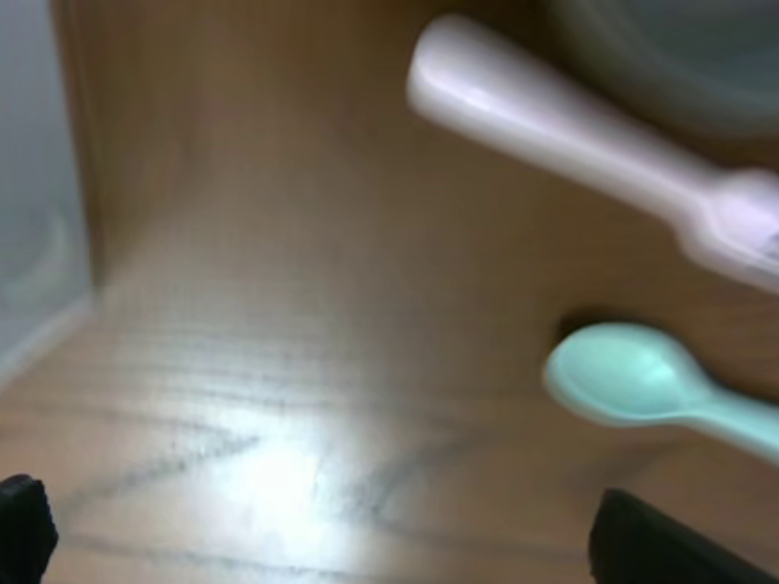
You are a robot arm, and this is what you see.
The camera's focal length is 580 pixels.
Q1. Work out how far left or right the teal spoon is from the claw. Use a full sentence.
A1. Compared with the fingertips, the teal spoon sits off to the side by 0.112 m to the right.

Q2. Say how the jaws should travel, in their own frame, to arrive at the white fork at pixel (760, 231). Use a full sentence.
A2. The move that takes the tool tip to the white fork, in its own frame, is 0.148 m to the right, 0.018 m up and 0.116 m forward.

Q3. What's the approach-axis offset to the teal spoon from the fingertips? Use a full sentence.
A3. The approach-axis offset between the TCP and the teal spoon is 0.109 m.

